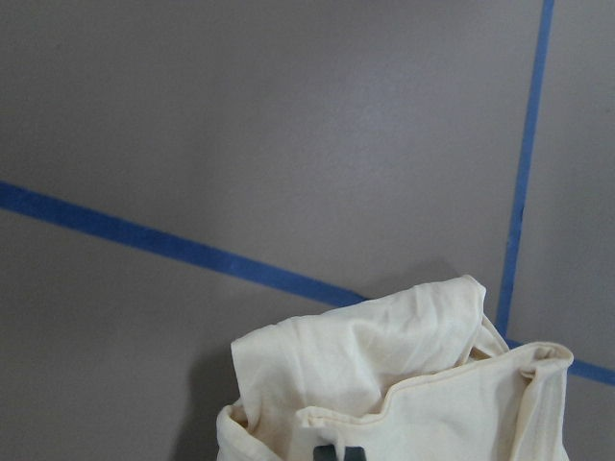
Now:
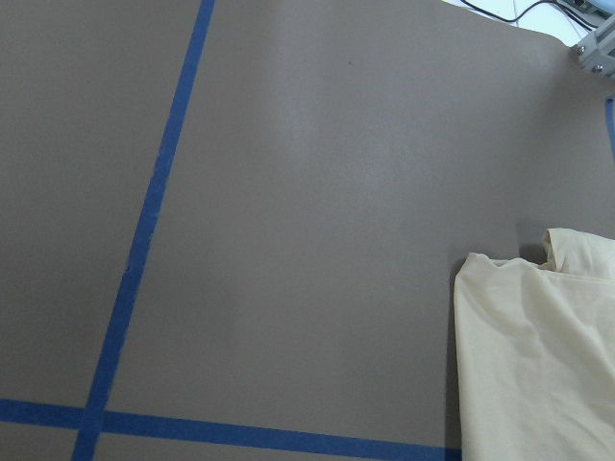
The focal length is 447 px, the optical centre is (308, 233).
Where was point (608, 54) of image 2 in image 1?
out of view
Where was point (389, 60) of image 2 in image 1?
out of view
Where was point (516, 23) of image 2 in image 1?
out of view
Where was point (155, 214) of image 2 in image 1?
out of view
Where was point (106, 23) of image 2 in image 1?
out of view
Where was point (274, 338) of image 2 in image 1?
out of view
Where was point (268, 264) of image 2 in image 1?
out of view
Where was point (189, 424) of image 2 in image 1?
out of view
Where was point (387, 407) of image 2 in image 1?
[82, 160]
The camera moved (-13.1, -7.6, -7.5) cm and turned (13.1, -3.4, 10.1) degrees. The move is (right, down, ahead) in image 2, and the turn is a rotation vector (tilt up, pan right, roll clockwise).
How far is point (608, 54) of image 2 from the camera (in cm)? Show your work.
Same point in image 1: out of view, so can't triangulate
Estimated depth ≈ 44.3 cm
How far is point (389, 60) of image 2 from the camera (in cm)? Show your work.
Same point in image 1: out of view, so can't triangulate
Estimated depth ≈ 38.0 cm
